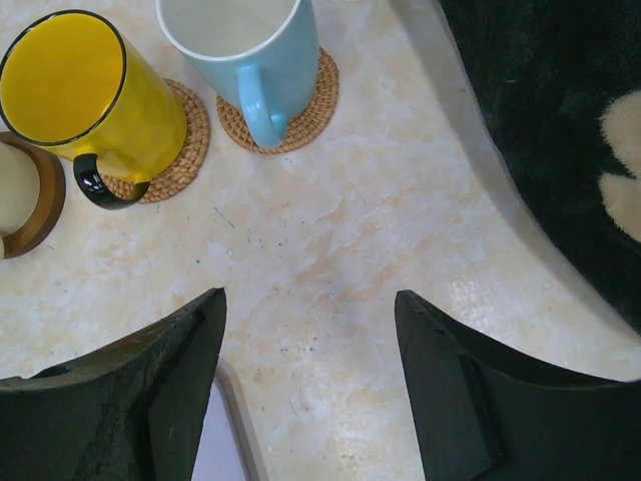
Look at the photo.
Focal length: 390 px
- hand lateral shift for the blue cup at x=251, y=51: left: 30 millimetres
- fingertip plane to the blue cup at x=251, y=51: 120 millimetres
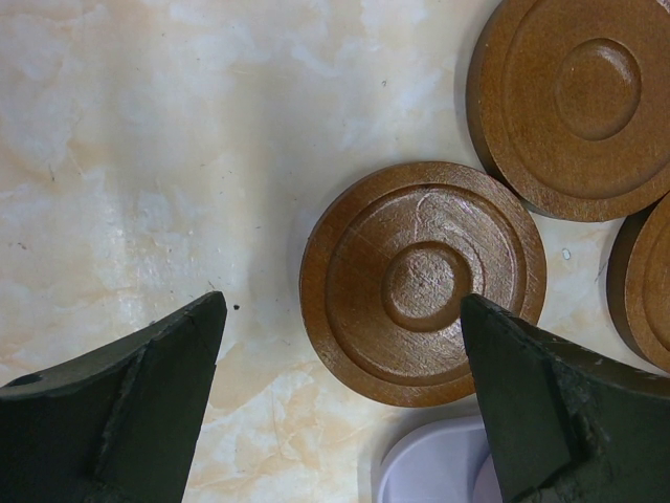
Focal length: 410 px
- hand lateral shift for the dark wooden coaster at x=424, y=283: right: 36 millimetres
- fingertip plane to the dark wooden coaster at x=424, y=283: 24 millimetres
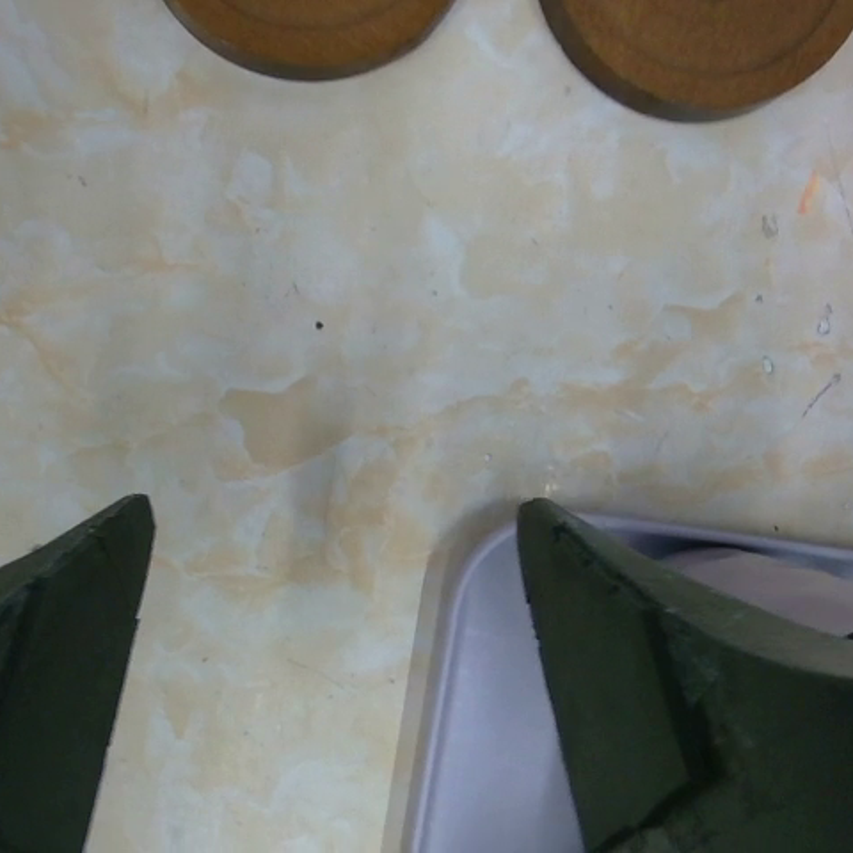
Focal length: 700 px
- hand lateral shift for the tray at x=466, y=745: right: 45 millimetres
